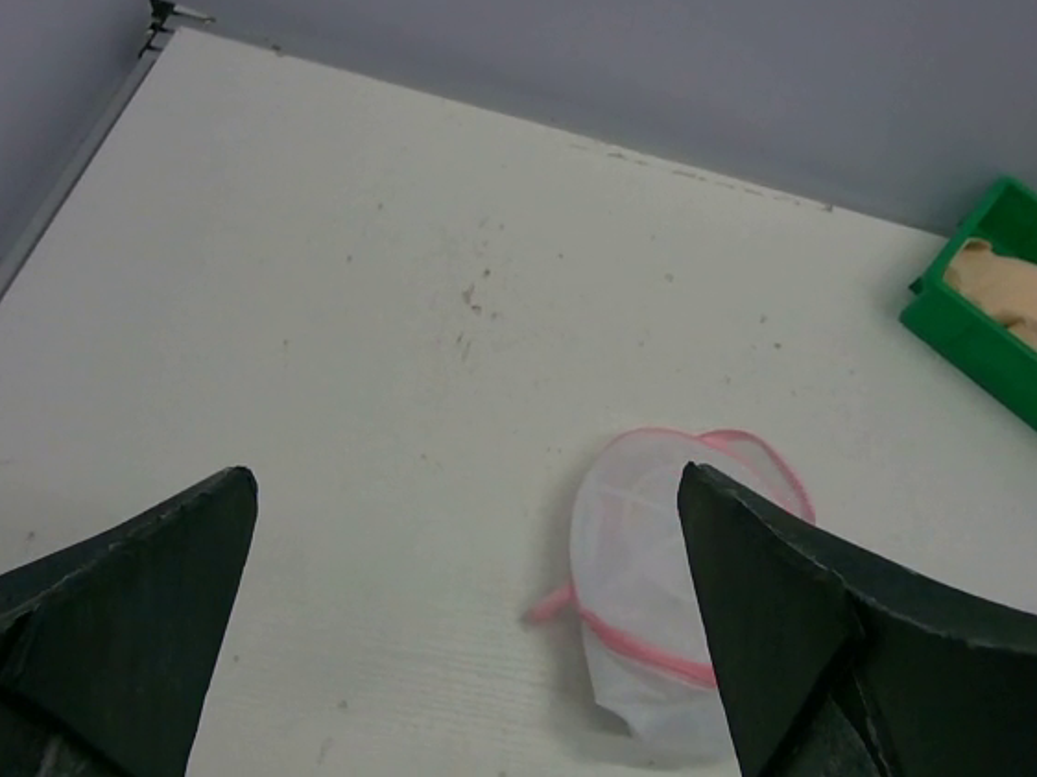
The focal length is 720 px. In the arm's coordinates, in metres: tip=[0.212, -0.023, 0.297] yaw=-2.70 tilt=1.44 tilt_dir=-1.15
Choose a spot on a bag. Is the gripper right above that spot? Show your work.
Bag: pixel (630, 591)
Where the gripper would land: (375, 701)
Gap right in the picture ≈ 0.137 m
Gap up in the picture ≈ 0.057 m
Picture right, in the arm's axes = (cos(yaw), sin(yaw)) = (cos(-2.70), sin(-2.70)) = (-0.904, -0.427)
Picture up, in the arm's axes = (-sin(yaw), cos(yaw)) = (0.427, -0.904)
Move = gap right × picture right + gap up × picture up = 0.137 × (-0.904, -0.427) + 0.057 × (0.427, -0.904) = (-0.100, -0.110) m
Goal = tip + move = (0.212, -0.023) + (-0.100, -0.110) = (0.112, -0.133) m
Distance to move = √((-0.100)² + (-0.110)²) = 0.149 m
Lined up (within 0.02 m)? 0.149 ≥ 0.02, so no
